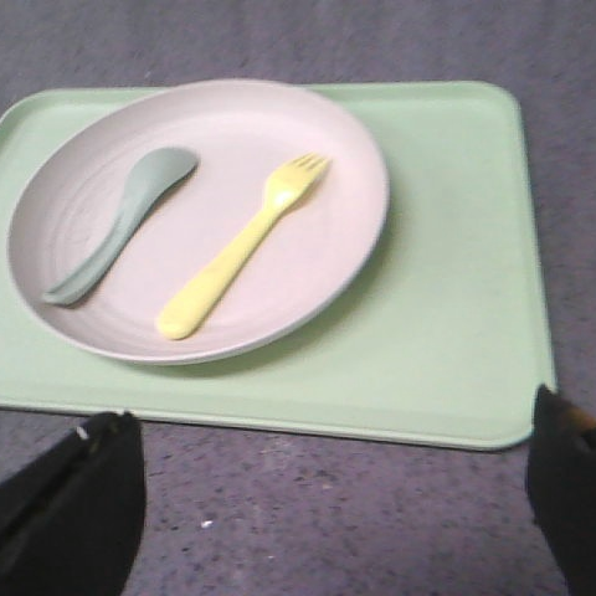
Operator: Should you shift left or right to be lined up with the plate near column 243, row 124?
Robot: Left
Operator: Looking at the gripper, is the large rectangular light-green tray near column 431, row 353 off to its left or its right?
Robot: Right
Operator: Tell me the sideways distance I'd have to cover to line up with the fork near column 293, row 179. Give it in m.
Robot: 0.021 m to the left
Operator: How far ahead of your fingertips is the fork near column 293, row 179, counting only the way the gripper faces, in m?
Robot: Roughly 0.280 m
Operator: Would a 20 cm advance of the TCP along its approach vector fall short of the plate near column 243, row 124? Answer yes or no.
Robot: Yes
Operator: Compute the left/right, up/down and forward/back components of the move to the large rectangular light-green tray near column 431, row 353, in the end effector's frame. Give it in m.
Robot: 0.053 m to the right; 0.071 m down; 0.181 m forward
